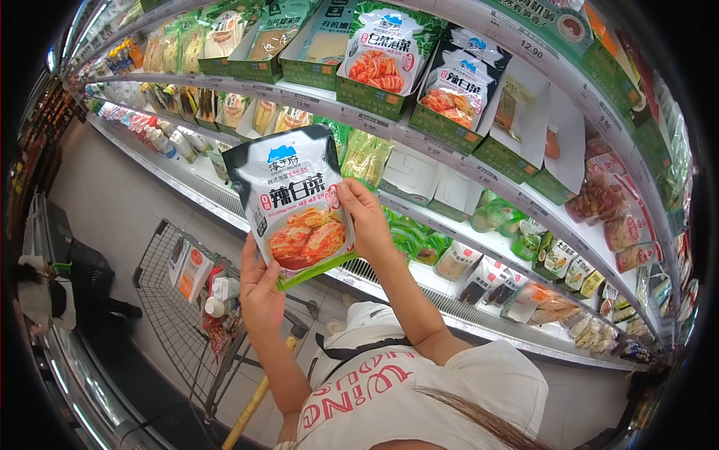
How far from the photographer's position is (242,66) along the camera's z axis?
0.38 meters

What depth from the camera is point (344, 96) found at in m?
0.40

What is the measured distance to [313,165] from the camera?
0.905ft

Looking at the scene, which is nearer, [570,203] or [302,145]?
[302,145]

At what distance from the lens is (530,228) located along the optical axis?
66.1 centimetres

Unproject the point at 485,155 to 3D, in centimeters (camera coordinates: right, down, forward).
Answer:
(24.6, -13.8, 38.5)

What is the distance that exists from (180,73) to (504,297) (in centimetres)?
163.6

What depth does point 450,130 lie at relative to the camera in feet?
1.18

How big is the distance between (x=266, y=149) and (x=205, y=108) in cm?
76.1

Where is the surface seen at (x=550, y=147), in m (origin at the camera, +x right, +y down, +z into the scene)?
(0.516, -0.212, 0.430)

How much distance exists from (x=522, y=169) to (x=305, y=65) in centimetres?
48.1

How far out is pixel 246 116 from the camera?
2.300 feet

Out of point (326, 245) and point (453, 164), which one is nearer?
point (326, 245)

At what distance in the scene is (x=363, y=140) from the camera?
69.3 centimetres

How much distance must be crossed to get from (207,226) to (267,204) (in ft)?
5.42

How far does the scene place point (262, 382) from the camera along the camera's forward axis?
1.283 ft

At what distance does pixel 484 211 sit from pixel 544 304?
751mm

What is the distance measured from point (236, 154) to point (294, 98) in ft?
0.88

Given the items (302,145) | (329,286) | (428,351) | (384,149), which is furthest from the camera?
(329,286)

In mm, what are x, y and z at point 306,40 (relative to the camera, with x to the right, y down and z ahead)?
(-127, -451, 415)

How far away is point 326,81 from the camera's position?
407 millimetres

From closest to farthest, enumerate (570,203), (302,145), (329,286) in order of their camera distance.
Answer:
(302,145) < (570,203) < (329,286)

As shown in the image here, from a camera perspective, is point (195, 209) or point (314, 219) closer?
point (314, 219)
